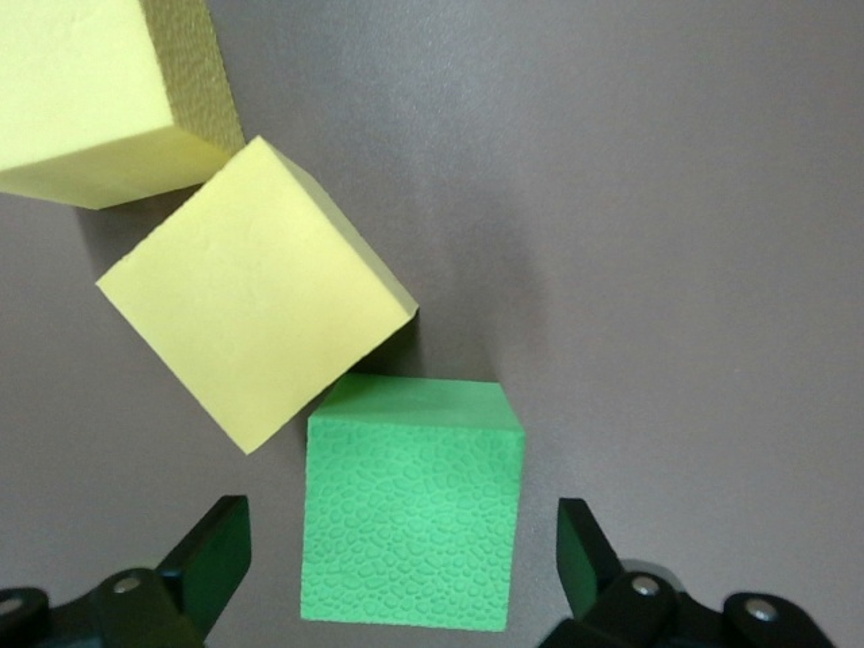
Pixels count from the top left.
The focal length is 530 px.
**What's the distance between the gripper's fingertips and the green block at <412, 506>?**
About 2.4 centimetres

